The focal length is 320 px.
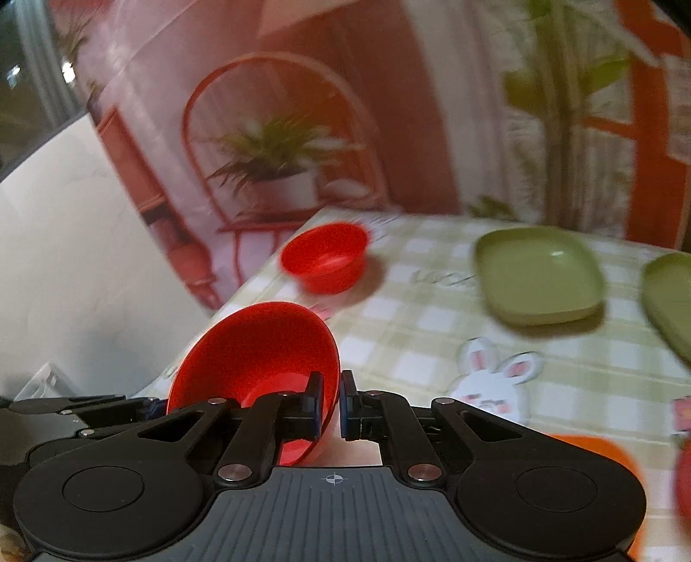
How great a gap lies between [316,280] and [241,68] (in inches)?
15.54

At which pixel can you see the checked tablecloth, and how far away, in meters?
[432,346], 0.304 meters

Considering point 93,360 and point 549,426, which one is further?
point 93,360

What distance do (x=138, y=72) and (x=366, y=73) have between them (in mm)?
499

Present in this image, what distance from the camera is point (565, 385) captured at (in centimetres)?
21.9

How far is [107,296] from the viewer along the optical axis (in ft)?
3.225

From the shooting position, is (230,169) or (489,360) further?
(230,169)

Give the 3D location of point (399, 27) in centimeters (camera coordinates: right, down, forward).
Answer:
(9.2, -36.3, 30.6)

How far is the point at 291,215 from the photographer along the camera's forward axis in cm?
68.9

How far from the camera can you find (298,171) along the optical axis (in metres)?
0.587

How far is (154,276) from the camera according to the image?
1.048 m

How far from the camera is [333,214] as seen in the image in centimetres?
60.1

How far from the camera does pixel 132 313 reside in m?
1.054

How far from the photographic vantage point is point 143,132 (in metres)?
0.604

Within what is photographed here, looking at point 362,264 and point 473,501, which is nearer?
point 473,501

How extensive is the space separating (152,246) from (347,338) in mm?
938

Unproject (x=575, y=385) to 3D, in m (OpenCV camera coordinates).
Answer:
(0.212, 0.071, 0.214)

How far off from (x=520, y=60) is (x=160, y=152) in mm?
743
